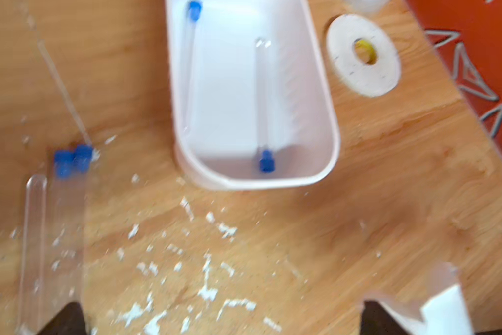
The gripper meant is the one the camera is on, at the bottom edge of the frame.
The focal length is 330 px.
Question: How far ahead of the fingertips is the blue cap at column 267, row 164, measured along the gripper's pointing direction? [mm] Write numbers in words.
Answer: two hundred forty-five millimetres

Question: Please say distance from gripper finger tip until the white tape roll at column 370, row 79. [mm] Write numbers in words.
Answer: four hundred thirty-four millimetres

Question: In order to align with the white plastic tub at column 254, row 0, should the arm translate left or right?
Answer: right

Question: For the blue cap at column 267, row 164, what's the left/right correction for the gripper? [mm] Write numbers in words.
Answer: right: forty-six millimetres

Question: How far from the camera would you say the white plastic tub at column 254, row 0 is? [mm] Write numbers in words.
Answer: four hundred twenty-five millimetres

